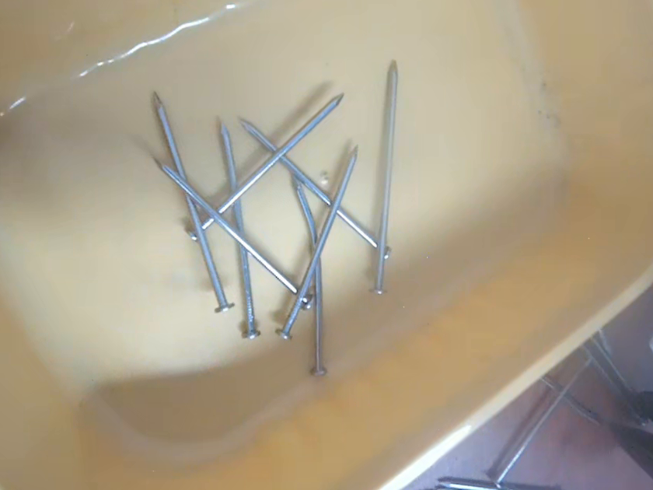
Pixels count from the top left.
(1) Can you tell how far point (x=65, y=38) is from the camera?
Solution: Roughly 170 mm.
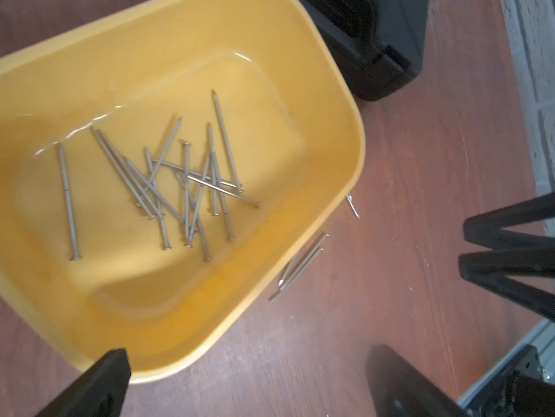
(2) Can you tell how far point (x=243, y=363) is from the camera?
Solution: Roughly 218 mm.
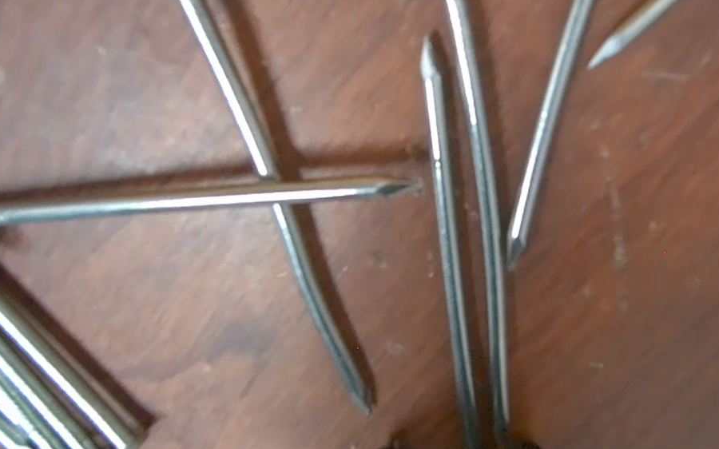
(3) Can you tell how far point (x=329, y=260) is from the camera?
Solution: Roughly 86 mm.
